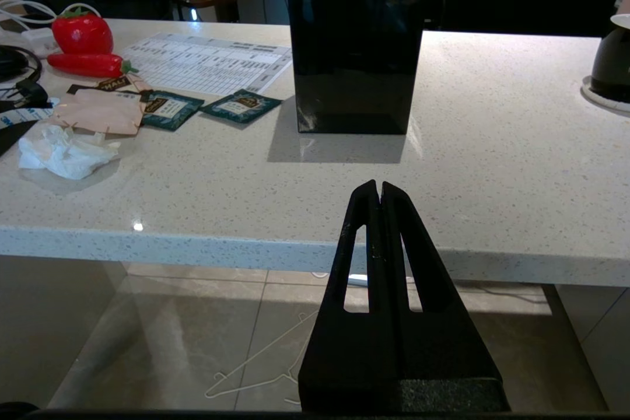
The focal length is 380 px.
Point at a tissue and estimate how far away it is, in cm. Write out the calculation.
Pixel: (69, 153)
Edge pixels: (63, 176), (71, 129)
Apparent size = √((71 − 63)² + (176 − 129)²) = 48 px
True size ≈ 4.8 cm
Distance = focal length × true size / apparent size = 380 × 4.8 / 48 = 38.0 cm
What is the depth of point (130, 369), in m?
1.082
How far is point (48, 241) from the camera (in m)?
0.320
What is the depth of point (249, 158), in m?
0.406
